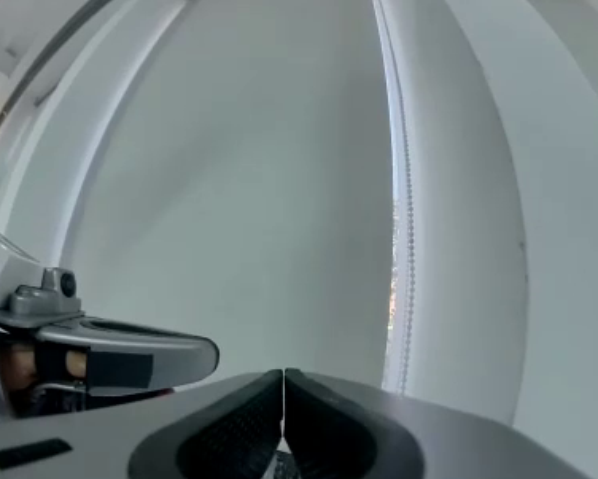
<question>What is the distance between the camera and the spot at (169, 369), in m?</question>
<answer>0.107 m or so.</answer>
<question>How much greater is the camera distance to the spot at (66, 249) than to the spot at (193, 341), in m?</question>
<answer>Depth difference is 0.335 m.</answer>
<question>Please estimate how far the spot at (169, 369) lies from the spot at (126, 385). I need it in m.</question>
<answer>They're about 0.024 m apart.</answer>
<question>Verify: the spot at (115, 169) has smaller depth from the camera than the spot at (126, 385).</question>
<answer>no</answer>
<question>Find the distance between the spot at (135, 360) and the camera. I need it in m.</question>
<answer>The camera is 0.097 m from the spot at (135, 360).</answer>
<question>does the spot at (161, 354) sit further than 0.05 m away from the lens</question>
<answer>yes</answer>
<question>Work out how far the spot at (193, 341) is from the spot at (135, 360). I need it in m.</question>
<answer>Around 0.033 m.</answer>
